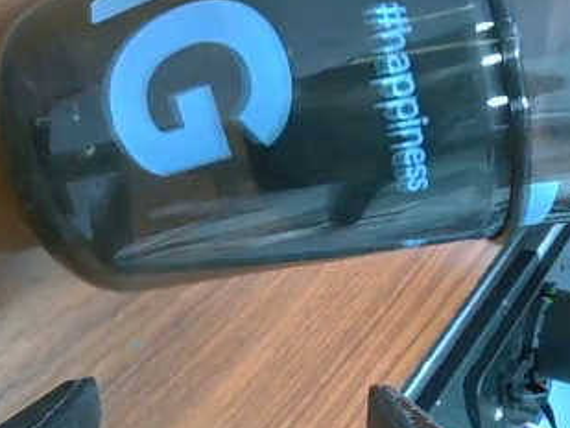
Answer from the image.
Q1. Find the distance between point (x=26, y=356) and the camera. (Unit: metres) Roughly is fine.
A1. 0.18m

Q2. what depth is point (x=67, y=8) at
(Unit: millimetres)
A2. 144mm

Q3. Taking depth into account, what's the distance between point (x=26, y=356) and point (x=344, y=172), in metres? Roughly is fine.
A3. 0.11m

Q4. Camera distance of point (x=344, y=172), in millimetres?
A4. 127mm

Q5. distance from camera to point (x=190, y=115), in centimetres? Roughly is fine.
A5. 13cm

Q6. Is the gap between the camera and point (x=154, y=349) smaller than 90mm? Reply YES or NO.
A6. NO

